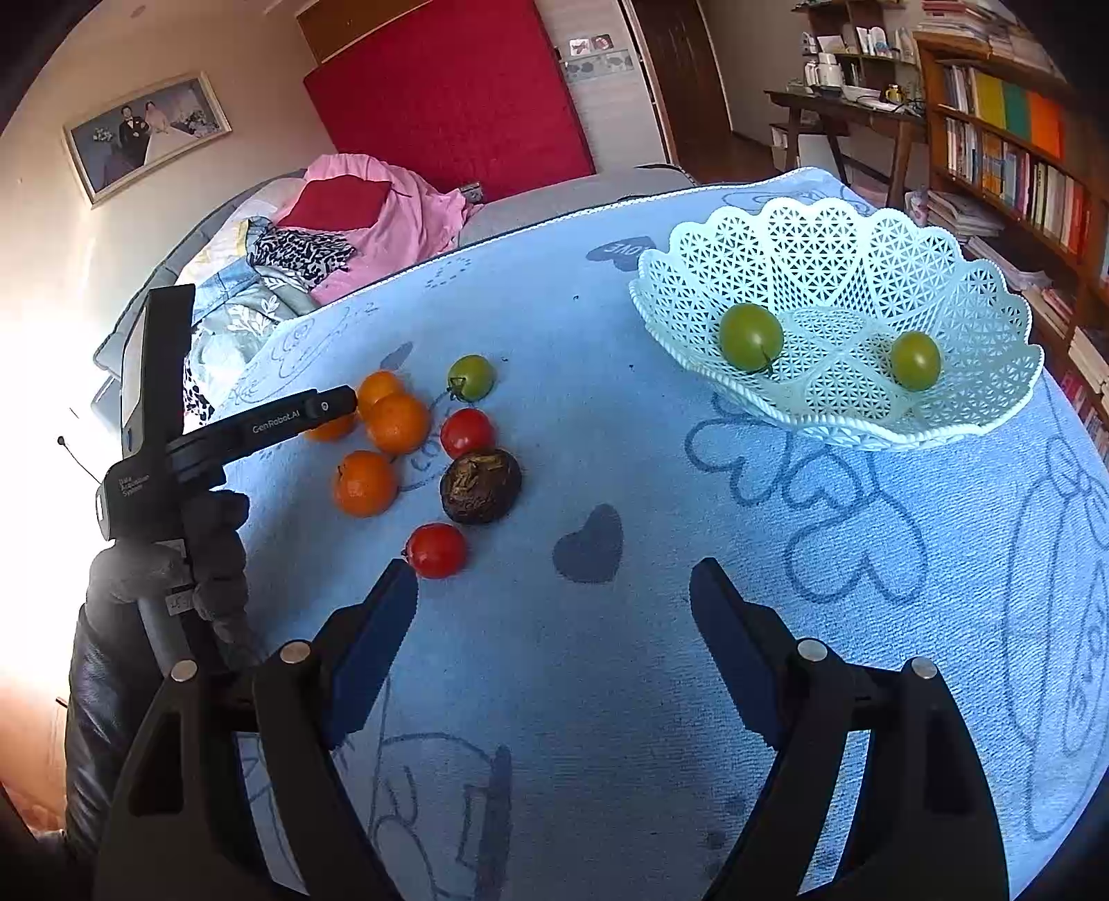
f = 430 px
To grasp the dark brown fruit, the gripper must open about 3.9 centimeters.
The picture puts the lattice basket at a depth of 20.8 centimeters.
